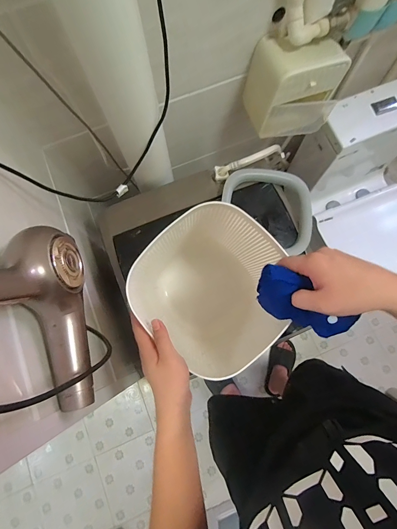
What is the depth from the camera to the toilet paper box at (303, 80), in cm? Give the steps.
Edges: (247, 71), (348, 70)
True size across the line of sight ≈ 26.7 cm
Size in the image = sqrt((348 - 247)^2 + (71 - 70)^2) = 101 px
Focal length ≈ 290 px
Distance from the camera = focal length * true size / size in the image = 290 * 26.7 / 101 = 76.7 cm
